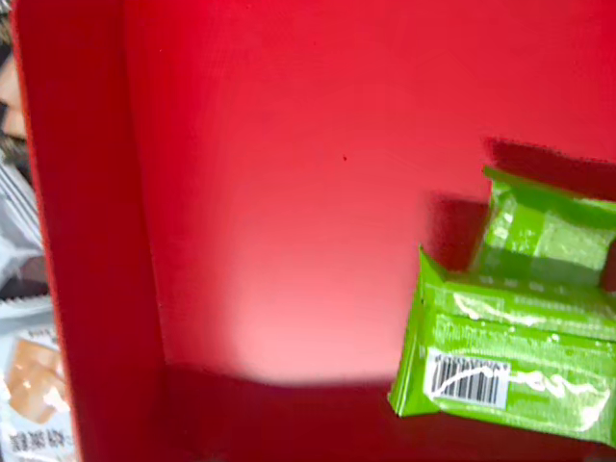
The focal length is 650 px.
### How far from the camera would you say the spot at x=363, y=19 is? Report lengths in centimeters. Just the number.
22.2

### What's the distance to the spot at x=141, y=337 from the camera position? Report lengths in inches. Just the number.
10.3

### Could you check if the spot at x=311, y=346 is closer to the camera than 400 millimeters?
Yes.

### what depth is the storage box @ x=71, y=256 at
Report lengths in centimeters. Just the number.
22.3

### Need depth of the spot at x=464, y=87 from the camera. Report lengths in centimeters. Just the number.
21.7

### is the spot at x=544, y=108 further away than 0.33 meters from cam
No.

